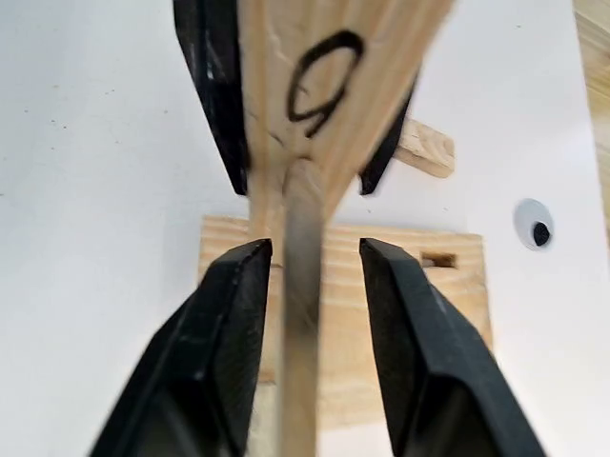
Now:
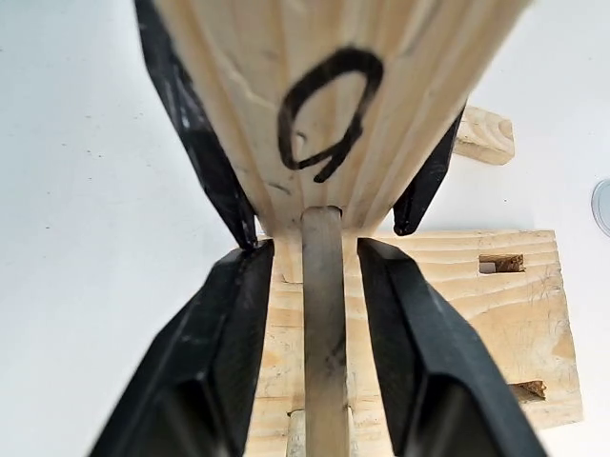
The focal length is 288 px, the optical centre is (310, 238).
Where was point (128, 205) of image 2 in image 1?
[92, 179]
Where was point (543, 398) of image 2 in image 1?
hidden
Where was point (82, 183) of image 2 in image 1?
[43, 152]
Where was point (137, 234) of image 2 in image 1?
[101, 210]
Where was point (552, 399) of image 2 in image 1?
hidden
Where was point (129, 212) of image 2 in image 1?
[93, 187]
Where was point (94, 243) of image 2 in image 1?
[53, 215]
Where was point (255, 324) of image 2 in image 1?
on the gripper
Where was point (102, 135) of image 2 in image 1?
[69, 107]
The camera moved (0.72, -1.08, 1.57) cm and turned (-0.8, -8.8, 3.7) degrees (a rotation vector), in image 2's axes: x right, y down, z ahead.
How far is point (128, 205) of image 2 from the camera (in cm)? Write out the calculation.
Same point in image 1: (92, 179)
Lens distortion: small
With the camera's turn undone = (92, 179) rotated by (0.8, 8.8, -3.7) degrees = (151, 192)
Disparity in x = 151 − 128 = 23 px
Pixels from centre = 151 − 310 = -159 px
Depth = (focal length × move right − pixels from centre × move ahead) ÷ disparity = (288 × 0.72 − (-159) × 1.57) ÷ 23 = (207.36 − (-249.63)) ÷ 23 = 456.99 ÷ 23 = 19.9 cm
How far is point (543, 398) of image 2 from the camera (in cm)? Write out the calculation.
Same point in image 1: hidden, so can't triangulate
Depth by eye ≈ 16.9 cm
